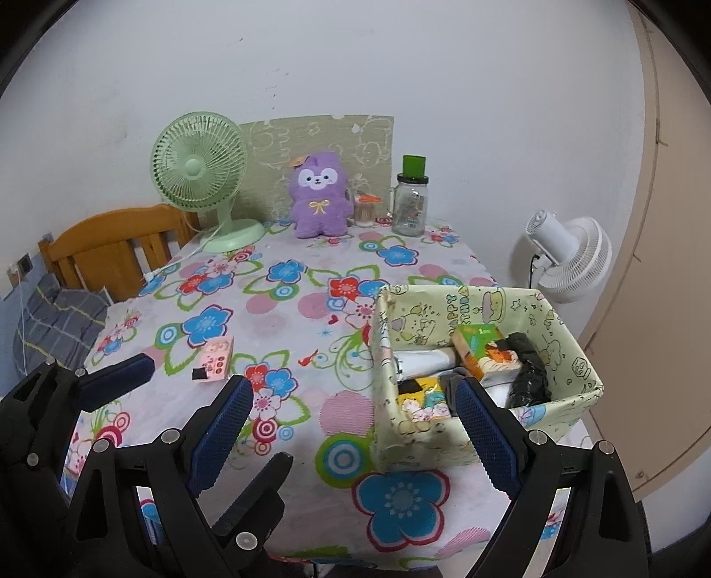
- I need to know which is nearer the camera, the purple plush toy located at (318, 195) or the green desk fan located at (200, 164).
- The nearer one is the green desk fan.
- How far from the camera would you say the pink card located at (215, 358) is, in centimeters? A rough figure will do.
- Approximately 30 centimeters.
- how far apart the green lid located at (414, 166) and the small toothpick pot located at (365, 211)
(in centimeters) A rough figure will do.
- roughly 17 centimeters
- What's the camera's distance to the green-orange pack located at (481, 351), in centimeters? A rough figure will do.
- Its depth is about 24 centimeters.
- Who is nearer to the camera, the small toothpick pot located at (365, 211) or the green lid located at (414, 166)?
- The green lid is in front.
- Guess how far the white fan located at (568, 253) is from the lens. (in centimeters) A rough figure will do.
- The white fan located at (568, 253) sits about 59 centimeters away.
